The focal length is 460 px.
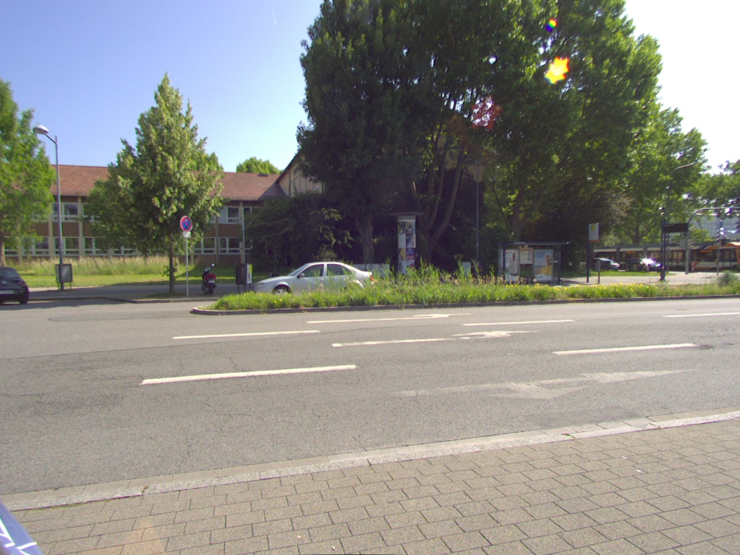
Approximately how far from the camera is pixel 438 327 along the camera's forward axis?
10219 millimetres

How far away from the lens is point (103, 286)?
25184mm

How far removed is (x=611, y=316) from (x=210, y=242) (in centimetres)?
5552

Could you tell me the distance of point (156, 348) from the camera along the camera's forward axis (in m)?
7.85

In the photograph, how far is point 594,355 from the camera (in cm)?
737

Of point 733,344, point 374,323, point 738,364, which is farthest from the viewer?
point 374,323

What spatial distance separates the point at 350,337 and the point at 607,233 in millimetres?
35134

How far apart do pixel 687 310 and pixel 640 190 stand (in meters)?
39.8

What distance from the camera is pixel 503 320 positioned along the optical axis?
11.2 m

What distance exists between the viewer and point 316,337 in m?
8.88

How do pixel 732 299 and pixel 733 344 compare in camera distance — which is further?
pixel 732 299

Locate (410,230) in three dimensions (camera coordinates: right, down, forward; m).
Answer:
(2.62, -3.04, 30.48)

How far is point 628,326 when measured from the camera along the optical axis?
10.5 meters

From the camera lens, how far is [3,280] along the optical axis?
16731 millimetres

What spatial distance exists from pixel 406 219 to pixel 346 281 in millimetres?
17071

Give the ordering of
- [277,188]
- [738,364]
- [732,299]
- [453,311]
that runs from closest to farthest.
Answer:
[738,364] < [453,311] < [732,299] < [277,188]

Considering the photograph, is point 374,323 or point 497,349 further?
point 374,323

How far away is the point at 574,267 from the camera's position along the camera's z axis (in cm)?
3731

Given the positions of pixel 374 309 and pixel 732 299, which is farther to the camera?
pixel 732 299

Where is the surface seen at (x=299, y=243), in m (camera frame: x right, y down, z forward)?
(-5.26, -2.49, 34.02)

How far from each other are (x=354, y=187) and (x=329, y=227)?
5.94m

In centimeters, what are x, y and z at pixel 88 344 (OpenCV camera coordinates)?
(-505, 117, 810)

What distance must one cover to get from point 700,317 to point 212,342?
11.8 m
